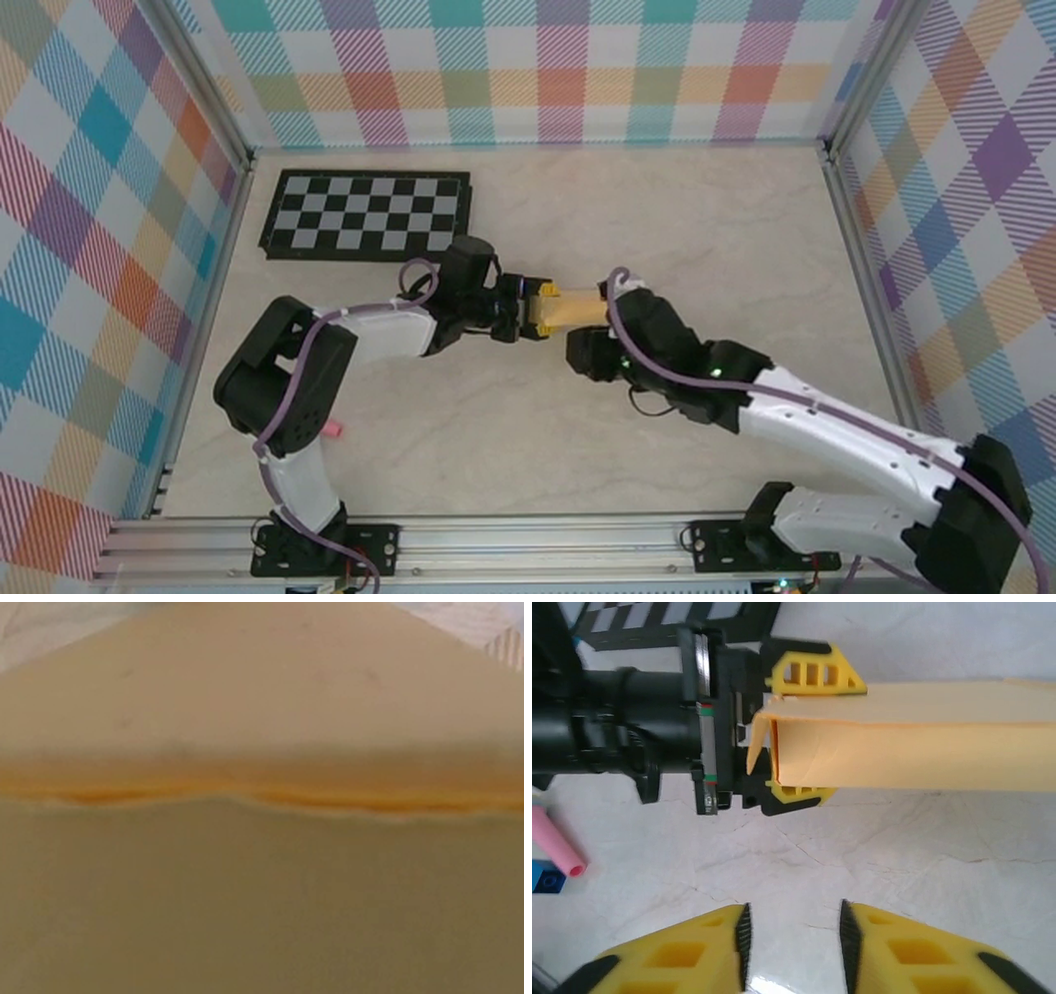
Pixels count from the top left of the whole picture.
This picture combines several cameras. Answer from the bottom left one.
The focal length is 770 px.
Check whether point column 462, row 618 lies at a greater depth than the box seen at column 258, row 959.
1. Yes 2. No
1. Yes
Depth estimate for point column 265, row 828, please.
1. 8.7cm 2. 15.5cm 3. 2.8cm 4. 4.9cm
4. 4.9cm
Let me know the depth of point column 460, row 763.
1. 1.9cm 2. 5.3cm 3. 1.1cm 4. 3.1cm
2. 5.3cm
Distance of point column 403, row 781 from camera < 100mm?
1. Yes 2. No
1. Yes
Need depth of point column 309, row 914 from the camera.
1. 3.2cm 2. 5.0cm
2. 5.0cm
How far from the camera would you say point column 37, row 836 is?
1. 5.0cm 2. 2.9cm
1. 5.0cm
